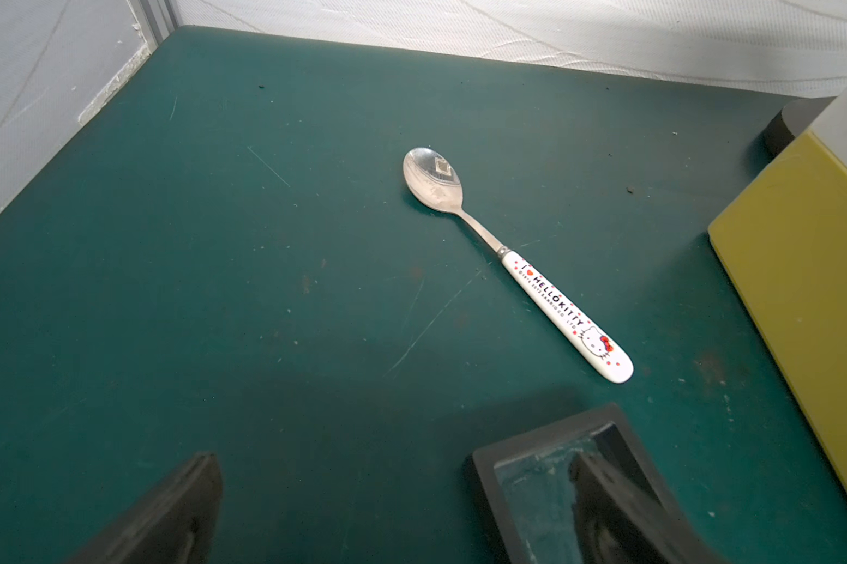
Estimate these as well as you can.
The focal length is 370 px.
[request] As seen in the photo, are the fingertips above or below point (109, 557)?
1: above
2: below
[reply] 1
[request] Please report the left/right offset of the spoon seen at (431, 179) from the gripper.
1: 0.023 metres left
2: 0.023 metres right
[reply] 2
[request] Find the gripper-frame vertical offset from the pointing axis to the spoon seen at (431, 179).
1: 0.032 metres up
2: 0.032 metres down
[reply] 1
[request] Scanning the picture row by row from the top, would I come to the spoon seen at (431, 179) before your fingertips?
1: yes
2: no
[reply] 1
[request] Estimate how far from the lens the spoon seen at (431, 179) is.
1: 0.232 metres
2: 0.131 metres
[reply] 1
